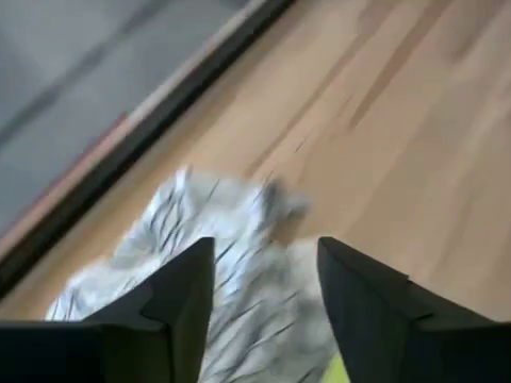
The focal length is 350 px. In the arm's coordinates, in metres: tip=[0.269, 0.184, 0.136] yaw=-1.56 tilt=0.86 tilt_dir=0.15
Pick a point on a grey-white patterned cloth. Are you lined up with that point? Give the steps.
Grey-white patterned cloth: pixel (270, 345)
Spot straight below the gripper: (290, 323)
Error right in the picture: about -0.014 m
Error up in the picture: about -0.014 m
Picture right, in the arm's axes = (cos(yaw), sin(yaw)) = (cos(-1.56), sin(-1.56)) = (0.011, -1.000)
Picture up, in the arm's axes = (-sin(yaw), cos(yaw)) = (1.000, 0.011)
Move = error right * picture right + error up * picture up = -0.014 * (0.011, -1.000) + (-0.014) * (1.000, 0.011) = (-0.014, 0.014) m
Target = tip + move = (0.269, 0.184) + (-0.014, 0.014) = (0.255, 0.198) m
Length of the move = sqrt((-0.014)^2 + 0.014^2) = 0.01980 m
Lined up (within 0.02 m)? 0.01980 < 0.02, so yes
